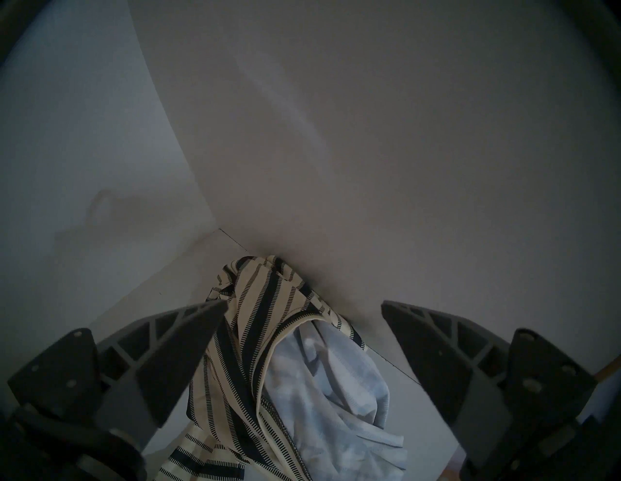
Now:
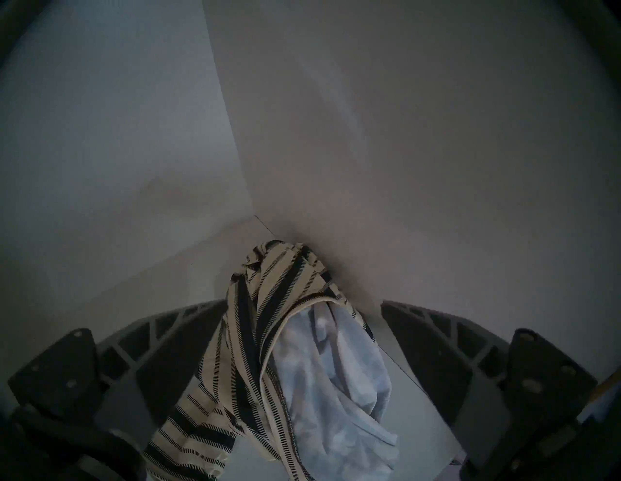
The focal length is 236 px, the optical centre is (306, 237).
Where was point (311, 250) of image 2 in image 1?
[284, 262]
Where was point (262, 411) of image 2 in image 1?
[266, 444]
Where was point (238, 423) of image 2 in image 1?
[244, 458]
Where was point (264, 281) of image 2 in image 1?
[242, 307]
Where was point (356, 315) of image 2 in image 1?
[342, 324]
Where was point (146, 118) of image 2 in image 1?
[84, 147]
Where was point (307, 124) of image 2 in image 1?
[261, 136]
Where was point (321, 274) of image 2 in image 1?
[300, 288]
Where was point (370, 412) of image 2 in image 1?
[372, 421]
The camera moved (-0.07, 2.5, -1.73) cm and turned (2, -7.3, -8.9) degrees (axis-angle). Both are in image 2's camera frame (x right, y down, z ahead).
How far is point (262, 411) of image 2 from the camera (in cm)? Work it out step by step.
In image 1: (266, 444)
Lens distortion: too large to triangulate
Depth by eye ≈ 20.6 cm
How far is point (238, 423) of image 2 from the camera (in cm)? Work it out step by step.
In image 1: (244, 458)
Lens distortion: too large to triangulate
Depth by eye ≈ 20.9 cm
